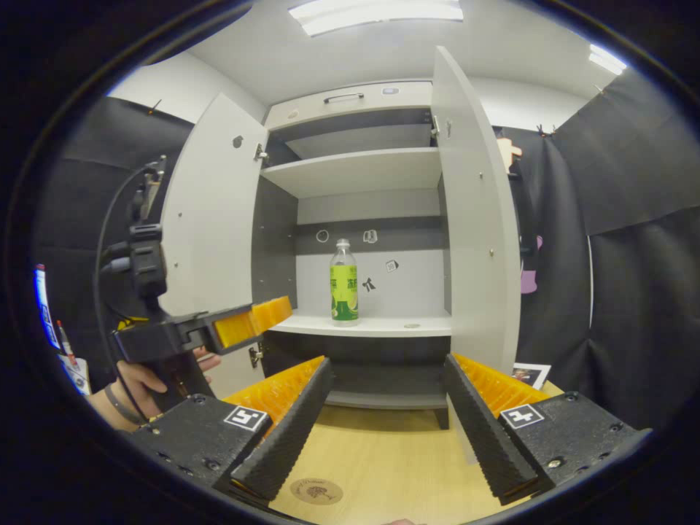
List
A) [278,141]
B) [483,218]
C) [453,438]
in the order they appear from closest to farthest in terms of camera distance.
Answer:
1. [483,218]
2. [453,438]
3. [278,141]

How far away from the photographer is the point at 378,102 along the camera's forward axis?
480 mm

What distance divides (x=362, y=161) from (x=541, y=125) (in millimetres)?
1310

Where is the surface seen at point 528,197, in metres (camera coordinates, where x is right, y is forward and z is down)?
(0.800, 0.804, -0.353)

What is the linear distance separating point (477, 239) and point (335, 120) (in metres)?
0.54

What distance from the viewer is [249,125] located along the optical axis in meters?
0.47

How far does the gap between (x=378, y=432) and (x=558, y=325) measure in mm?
920

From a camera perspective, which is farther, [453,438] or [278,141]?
[278,141]

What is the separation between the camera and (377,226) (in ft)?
2.56

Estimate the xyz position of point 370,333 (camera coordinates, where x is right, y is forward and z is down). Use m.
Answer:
(0.039, 0.468, 0.169)

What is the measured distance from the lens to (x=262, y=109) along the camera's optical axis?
0.55 meters

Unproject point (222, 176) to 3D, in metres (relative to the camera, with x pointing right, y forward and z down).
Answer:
(-0.284, 0.427, -0.210)

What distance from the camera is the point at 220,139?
0.39 meters

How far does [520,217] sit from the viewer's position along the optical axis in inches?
32.04

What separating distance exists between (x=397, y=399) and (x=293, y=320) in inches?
14.58

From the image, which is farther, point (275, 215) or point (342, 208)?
point (342, 208)

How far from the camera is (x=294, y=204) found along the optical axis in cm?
80.4

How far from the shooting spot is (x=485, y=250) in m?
0.23

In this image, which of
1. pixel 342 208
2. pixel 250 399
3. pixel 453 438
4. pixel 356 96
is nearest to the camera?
pixel 250 399

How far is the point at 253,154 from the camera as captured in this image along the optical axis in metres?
0.52

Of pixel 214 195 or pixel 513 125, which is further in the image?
pixel 513 125

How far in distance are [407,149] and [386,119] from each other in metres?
0.16

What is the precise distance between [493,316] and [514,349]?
0.05 m
